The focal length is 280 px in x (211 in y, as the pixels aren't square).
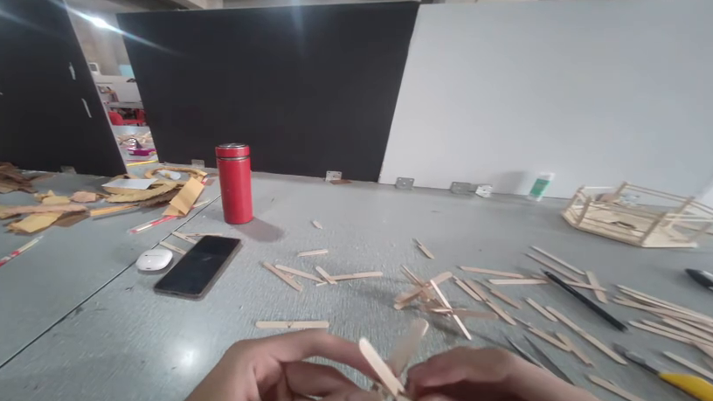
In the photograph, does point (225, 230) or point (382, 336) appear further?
point (225, 230)

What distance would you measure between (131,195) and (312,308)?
0.597m

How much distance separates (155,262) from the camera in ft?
1.340

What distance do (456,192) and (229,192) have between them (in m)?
0.678

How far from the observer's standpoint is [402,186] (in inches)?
37.11

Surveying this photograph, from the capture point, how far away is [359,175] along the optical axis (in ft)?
3.031

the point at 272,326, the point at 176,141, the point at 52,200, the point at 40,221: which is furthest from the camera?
the point at 176,141

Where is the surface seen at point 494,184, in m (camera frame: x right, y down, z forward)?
(0.393, -0.069, 0.953)

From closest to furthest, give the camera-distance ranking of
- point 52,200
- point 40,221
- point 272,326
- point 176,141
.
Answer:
point 272,326 < point 40,221 < point 52,200 < point 176,141

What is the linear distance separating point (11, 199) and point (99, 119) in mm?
352

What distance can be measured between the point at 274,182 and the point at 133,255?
0.480 metres

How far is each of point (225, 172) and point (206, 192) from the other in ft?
0.871

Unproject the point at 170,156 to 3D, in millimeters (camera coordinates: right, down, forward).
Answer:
(-675, -213, 904)

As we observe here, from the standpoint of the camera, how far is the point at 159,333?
318mm

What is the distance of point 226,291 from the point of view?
15.77 inches

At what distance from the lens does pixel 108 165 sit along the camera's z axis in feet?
2.342

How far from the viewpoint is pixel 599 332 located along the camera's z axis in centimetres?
47.0

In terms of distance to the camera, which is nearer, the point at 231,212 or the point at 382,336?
the point at 382,336

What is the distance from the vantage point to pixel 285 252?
51.5cm

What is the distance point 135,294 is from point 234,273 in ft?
0.475

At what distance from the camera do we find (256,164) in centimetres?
92.2

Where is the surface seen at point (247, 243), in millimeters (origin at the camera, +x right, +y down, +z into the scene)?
(-209, 111, 521)

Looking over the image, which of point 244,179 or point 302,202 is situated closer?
point 244,179
